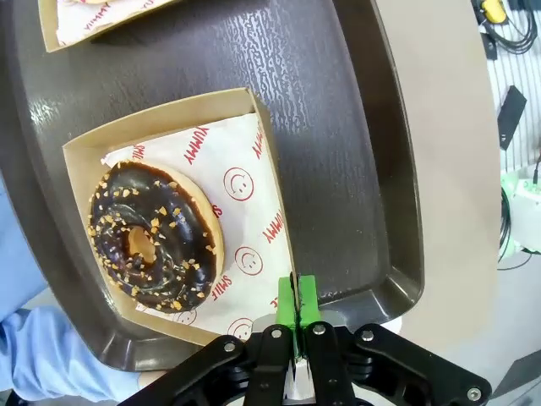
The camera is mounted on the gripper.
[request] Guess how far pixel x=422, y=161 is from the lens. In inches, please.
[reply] 16.9 inches
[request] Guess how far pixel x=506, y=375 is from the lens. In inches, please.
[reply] 65.3 inches
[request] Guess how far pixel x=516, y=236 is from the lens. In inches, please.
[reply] 22.4 inches
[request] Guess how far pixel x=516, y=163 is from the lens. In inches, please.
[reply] 22.5 inches
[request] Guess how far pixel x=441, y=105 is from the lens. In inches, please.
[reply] 15.8 inches
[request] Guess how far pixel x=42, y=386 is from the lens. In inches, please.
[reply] 11.2 inches
